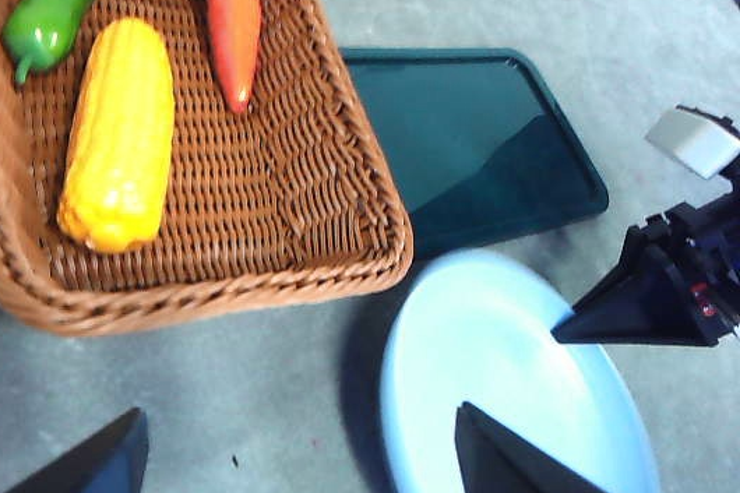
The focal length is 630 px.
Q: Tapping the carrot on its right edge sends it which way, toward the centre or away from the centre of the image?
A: away from the centre
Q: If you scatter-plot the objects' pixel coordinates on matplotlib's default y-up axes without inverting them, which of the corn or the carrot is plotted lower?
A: the carrot
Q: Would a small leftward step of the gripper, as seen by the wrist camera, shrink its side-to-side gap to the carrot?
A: yes
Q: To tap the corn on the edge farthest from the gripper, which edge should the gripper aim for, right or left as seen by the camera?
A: left
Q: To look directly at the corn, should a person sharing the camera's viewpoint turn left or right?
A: left
